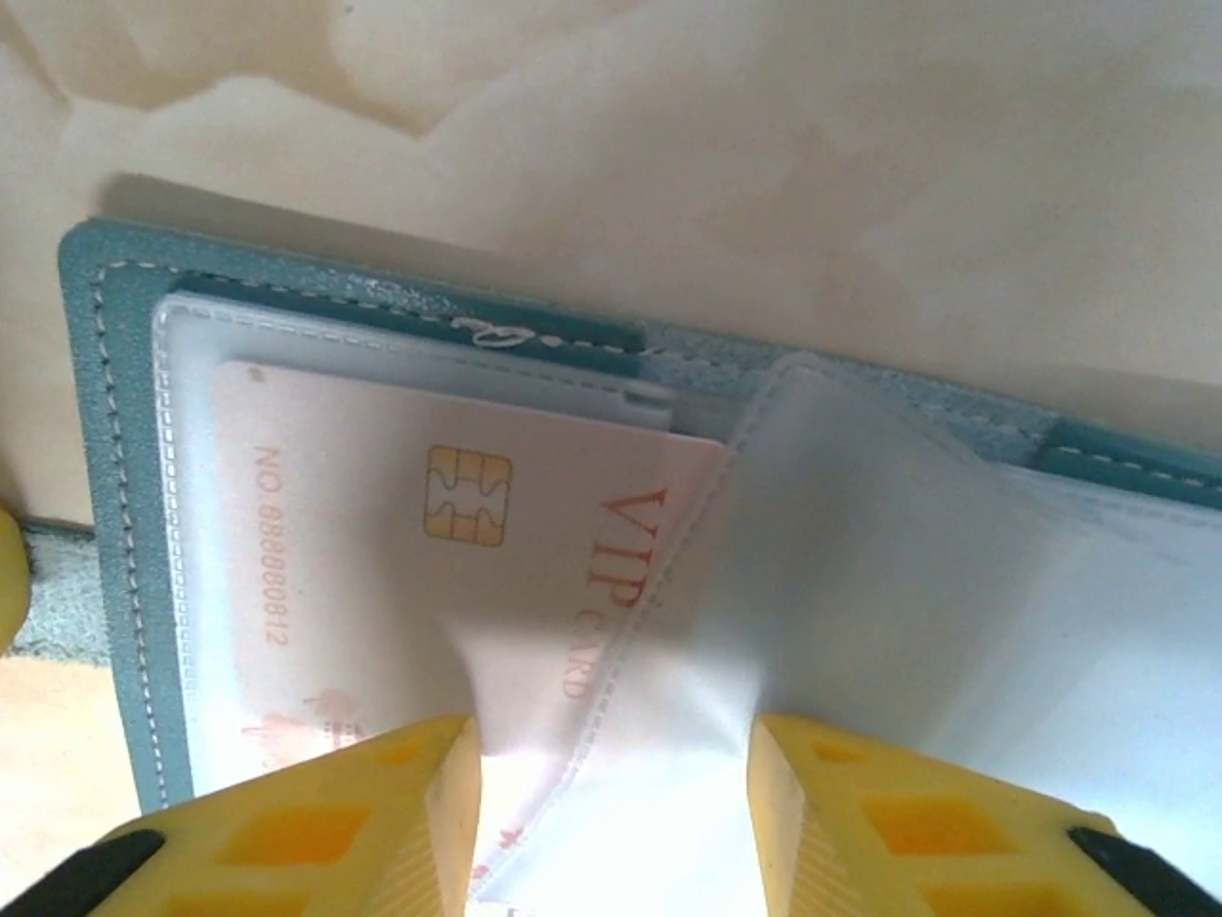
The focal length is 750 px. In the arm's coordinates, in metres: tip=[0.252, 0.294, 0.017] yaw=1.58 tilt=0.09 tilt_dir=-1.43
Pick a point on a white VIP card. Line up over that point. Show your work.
White VIP card: pixel (430, 554)
Spot straight below the gripper: (618, 726)
Error right in the picture ≈ -0.022 m
Error up in the picture ≈ 0.025 m
Picture right, in the arm's axes = (cos(yaw), sin(yaw)) = (cos(1.58), sin(1.58)) = (-0.009, 1.000)
Picture up, in the arm's axes = (-sin(yaw), cos(yaw)) = (-1.000, -0.009)
Move = error right × picture right + error up × picture up = -0.022 × (-0.009, 1.000) + 0.025 × (-1.000, -0.009) = (-0.025, -0.022) m
New position = tip + move = (0.252, 0.294) + (-0.025, -0.022) = (0.227, 0.272) m
Distance to move = √((-0.025)² + (-0.022)²) = 0.033 m
Lined up before the move (within 0.02 m)? 0.033 ≥ 0.02, so no
